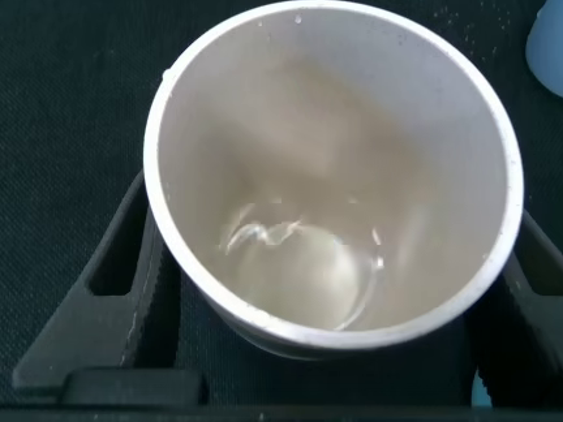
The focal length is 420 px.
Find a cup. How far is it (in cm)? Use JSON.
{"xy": [331, 162], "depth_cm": 13.7}
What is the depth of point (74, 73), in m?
0.21
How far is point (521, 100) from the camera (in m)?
0.21
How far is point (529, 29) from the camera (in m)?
0.23
